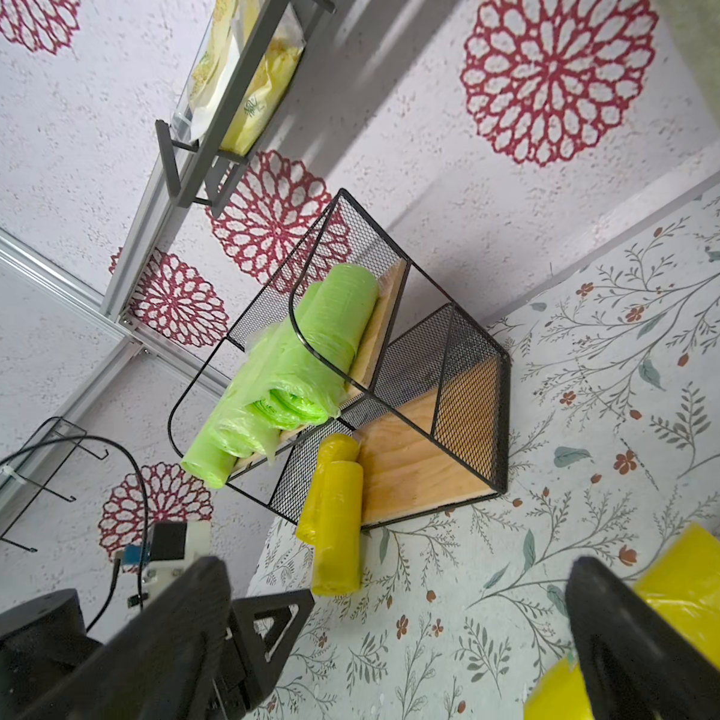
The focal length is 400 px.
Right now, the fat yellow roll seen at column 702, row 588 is 0.173 m from the gripper tips.
